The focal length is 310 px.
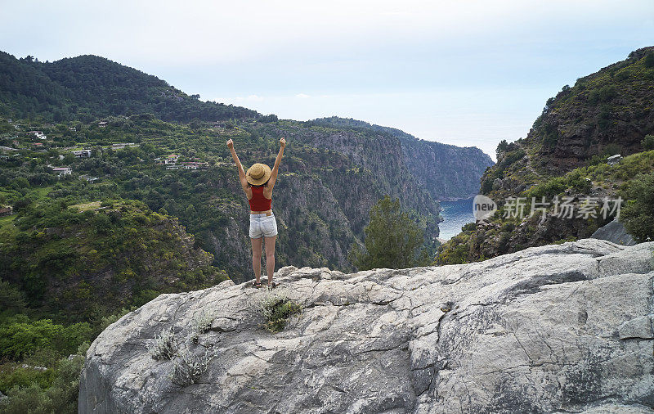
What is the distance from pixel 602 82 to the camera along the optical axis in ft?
154

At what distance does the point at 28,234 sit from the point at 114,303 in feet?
46.6

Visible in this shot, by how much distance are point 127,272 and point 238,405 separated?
4774 cm

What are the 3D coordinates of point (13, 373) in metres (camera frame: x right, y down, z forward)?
(-19.44, 10.32, 19.28)

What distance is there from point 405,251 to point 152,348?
16.3m

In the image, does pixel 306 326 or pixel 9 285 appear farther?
pixel 9 285

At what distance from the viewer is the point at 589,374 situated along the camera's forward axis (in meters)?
3.81

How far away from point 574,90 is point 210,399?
72.4 m

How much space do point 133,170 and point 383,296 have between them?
3411 inches

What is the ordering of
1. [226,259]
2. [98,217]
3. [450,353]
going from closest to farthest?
[450,353] < [98,217] < [226,259]

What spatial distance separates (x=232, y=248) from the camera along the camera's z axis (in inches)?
3066

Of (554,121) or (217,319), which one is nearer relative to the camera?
(217,319)

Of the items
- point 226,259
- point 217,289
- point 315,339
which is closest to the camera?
point 315,339

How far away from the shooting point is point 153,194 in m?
69.9

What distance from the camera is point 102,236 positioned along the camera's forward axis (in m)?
45.3

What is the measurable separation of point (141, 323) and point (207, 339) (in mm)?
2711

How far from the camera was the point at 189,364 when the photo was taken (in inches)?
241

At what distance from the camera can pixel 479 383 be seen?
426cm

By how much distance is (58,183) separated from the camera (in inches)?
2379

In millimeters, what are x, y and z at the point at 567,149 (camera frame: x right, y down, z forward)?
(33002, -7900, 42625)

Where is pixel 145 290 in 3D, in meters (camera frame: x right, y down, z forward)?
(-26.57, 12.17, 45.62)

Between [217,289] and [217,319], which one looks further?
[217,289]

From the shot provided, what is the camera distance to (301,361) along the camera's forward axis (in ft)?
20.0
